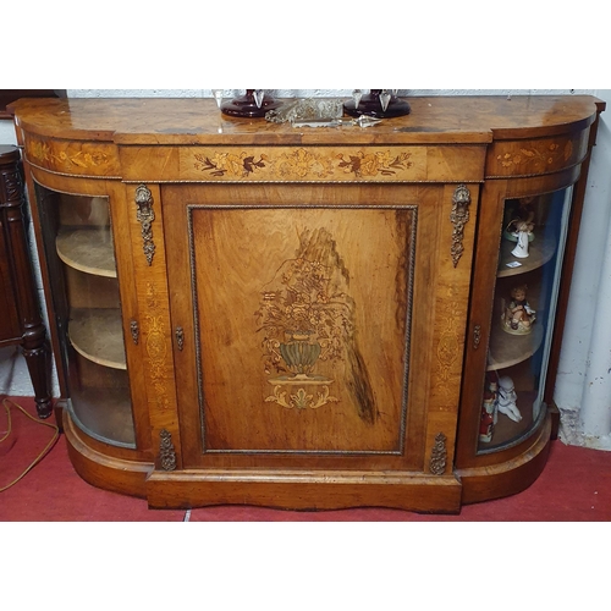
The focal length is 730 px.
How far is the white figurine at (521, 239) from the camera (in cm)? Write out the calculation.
Edges: (525, 221), (519, 258)
Physical size ≈ 10.9 cm
Size in pixels = sqrt((525 - 519)^2 + (258 - 221)^2) = 37 px
Depth = focal length * physical size / size in pixels = 730 * 10.9 / 37 = 215.1 cm
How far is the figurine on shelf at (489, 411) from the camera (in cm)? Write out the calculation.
Edges: (494, 371), (485, 443)
Physical size ≈ 22.7 cm
Size in pixels = sqrt((494 - 485)^2 + (443 - 371)^2) = 73 px
Depth = focal length * physical size / size in pixels = 730 * 22.7 / 73 = 227.0 cm
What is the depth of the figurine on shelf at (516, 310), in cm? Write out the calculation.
Edges: (518, 286), (518, 335)
Physical size ≈ 15.2 cm
Size in pixels = 335 - 286 = 49 px
Depth = focal length * physical size / size in pixels = 730 * 15.2 / 49 = 226.4 cm
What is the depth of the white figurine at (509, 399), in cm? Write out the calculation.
Edges: (505, 376), (516, 422)
Physical size ≈ 15.6 cm
Size in pixels = sqrt((516 - 505)^2 + (422 - 376)^2) = 47 px
Depth = focal length * physical size / size in pixels = 730 * 15.6 / 47 = 242.3 cm
